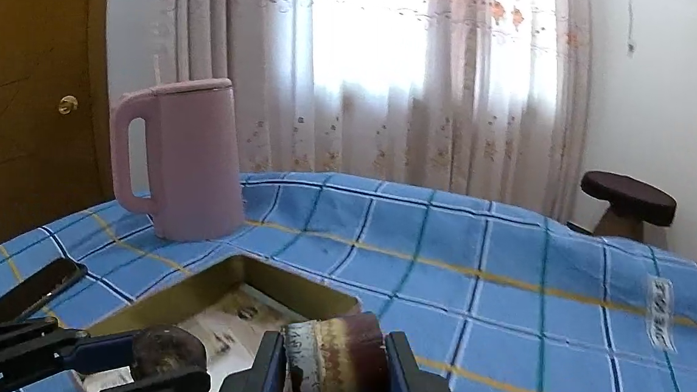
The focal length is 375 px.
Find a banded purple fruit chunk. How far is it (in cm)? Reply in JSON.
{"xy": [336, 369], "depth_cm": 10.3}
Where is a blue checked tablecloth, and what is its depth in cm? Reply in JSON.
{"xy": [510, 290], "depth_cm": 37.2}
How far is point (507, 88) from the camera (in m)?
1.570
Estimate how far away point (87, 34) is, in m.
0.805
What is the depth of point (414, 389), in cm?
8.8
